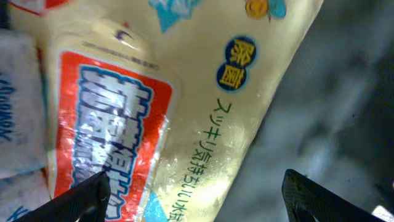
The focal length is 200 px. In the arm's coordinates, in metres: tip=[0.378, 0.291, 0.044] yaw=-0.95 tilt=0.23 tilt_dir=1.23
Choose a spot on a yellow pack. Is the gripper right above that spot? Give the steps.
Yellow pack: at (203, 111)
Going straight down, the gripper lands at: (198, 170)
Offset right in the image: about 0.002 m
Offset up in the image: about 0.032 m
Image right, in the arm's axes = (cos(yaw), sin(yaw)) = (cos(-0.95), sin(-0.95)) = (0.582, -0.813)
Image up, in the arm's axes = (-sin(yaw), cos(yaw)) = (0.813, 0.582)
Move = offset right * image right + offset up * image up = 0.002 * (0.582, -0.813) + 0.032 * (0.813, 0.582) = (0.027, 0.017) m
New position = tip + move = (0.378, 0.291) + (0.027, 0.017) = (0.405, 0.308) m
Length of the move = sqrt(0.027^2 + 0.017^2) = 0.032 m
Lined up (within 0.02 m)? 0.032 >= 0.02, so no
